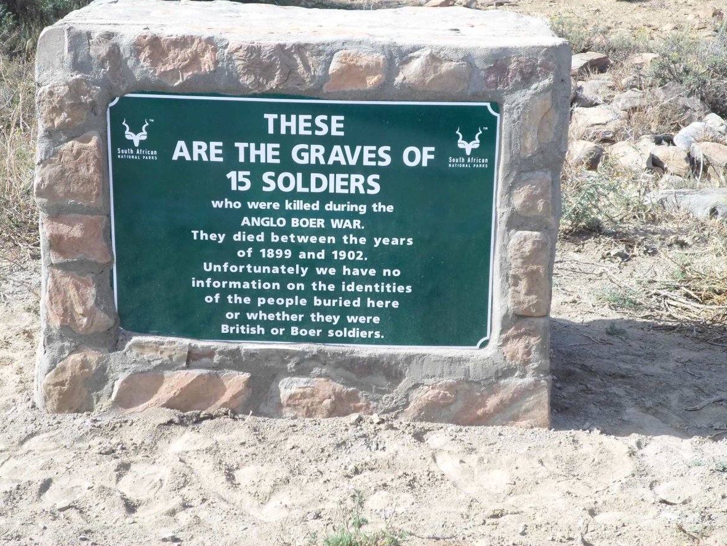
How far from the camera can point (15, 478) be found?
2.66 meters

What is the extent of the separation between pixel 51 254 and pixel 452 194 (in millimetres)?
1460

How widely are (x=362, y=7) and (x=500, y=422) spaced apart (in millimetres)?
10035

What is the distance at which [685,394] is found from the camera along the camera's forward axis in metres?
3.40

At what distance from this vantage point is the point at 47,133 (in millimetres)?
2780

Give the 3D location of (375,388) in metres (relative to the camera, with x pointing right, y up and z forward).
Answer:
(0.04, -0.43, 2.99)

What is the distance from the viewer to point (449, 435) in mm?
2952

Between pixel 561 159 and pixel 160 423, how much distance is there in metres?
1.74

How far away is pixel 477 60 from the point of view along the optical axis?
268cm

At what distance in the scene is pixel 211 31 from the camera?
2.74 m

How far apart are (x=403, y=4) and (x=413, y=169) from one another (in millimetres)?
11064

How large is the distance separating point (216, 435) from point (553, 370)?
1.54 meters

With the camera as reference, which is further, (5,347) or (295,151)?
(5,347)

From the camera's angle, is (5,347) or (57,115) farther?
(5,347)

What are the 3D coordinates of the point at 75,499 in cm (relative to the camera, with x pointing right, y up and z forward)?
(-93, -73, 257)

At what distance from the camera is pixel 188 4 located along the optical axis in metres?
3.29

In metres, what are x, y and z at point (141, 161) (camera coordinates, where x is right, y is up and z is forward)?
(-0.78, 0.39, 2.82)

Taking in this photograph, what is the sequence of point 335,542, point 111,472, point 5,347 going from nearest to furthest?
point 335,542
point 111,472
point 5,347

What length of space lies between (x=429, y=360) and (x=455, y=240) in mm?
455

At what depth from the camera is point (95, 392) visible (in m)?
3.01

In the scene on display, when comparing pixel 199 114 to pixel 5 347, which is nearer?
pixel 199 114

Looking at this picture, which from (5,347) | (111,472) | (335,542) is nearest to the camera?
(335,542)

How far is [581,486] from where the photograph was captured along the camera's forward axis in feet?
8.78
